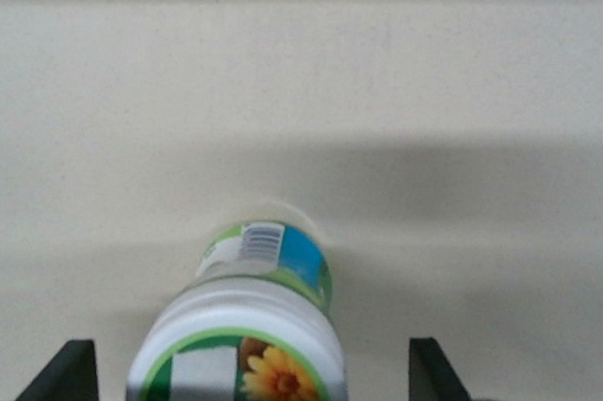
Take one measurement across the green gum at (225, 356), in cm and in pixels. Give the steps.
Real span ≈ 5.0 cm
Edge pixels: (135, 356), (343, 356)
Span in the image = 343 - 135 = 208 px
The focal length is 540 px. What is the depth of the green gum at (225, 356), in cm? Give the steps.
Depth = focal length * real span / span in the image = 540 * 5.0 / 208 = 13.0 cm
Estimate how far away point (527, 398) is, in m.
0.21
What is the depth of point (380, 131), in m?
0.20
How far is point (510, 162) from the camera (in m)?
0.20
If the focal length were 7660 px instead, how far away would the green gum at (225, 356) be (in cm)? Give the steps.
Depth = focal length * real span / span in the image = 7660 * 5.0 / 208 = 184.1 cm
